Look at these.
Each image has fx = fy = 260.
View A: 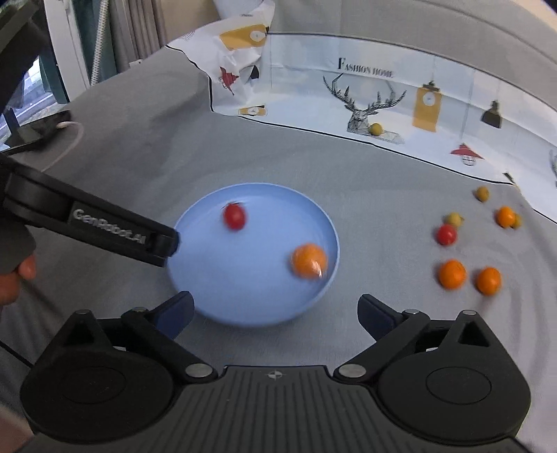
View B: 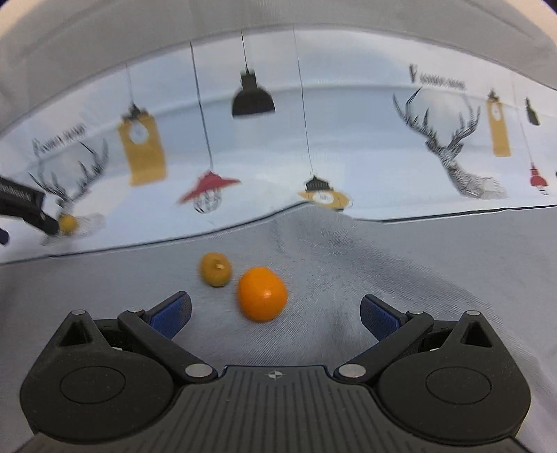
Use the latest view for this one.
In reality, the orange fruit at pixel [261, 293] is 3.7 cm wide.
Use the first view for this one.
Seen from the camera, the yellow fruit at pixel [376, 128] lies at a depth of 47.2 cm.
